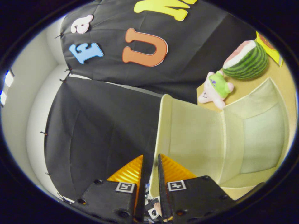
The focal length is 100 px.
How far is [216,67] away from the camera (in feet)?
1.58

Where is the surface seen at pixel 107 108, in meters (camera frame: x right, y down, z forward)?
(-0.330, -0.033, 0.745)

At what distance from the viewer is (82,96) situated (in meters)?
0.72

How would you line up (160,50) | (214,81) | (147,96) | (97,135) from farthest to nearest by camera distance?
(147,96) > (97,135) > (160,50) > (214,81)

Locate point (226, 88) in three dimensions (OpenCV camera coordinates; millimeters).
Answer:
(346, -123, 343)

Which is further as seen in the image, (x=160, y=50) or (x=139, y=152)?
(x=139, y=152)

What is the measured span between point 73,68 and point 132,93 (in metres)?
0.77

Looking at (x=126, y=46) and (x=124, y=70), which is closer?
(x=126, y=46)

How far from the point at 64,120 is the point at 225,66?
3.621 feet

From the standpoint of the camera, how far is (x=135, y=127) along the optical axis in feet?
2.48

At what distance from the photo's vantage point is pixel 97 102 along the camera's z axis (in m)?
0.74

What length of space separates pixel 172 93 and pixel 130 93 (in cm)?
37.7

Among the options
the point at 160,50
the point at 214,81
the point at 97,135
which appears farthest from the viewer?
the point at 97,135

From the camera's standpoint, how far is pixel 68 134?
570 mm

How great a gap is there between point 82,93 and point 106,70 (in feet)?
1.03

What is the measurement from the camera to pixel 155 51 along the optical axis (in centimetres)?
52.5

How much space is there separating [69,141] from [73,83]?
25.05 inches

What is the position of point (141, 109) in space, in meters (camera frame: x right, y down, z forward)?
(-0.065, -0.022, 0.819)

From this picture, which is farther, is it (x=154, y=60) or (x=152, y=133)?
(x=152, y=133)

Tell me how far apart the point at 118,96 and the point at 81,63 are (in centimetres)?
56.6

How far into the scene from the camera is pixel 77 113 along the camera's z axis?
25.79 inches

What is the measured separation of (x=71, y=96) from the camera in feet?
2.26

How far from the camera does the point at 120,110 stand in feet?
2.52
